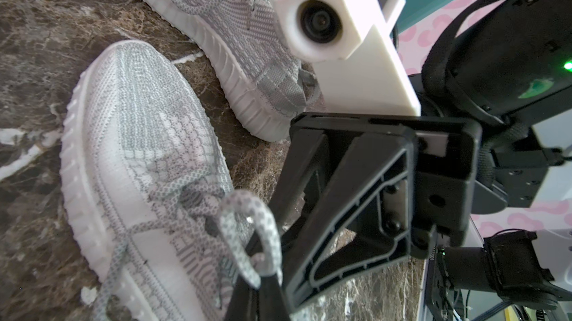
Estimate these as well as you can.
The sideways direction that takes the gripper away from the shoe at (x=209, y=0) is right.
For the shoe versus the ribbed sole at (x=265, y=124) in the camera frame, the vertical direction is up.
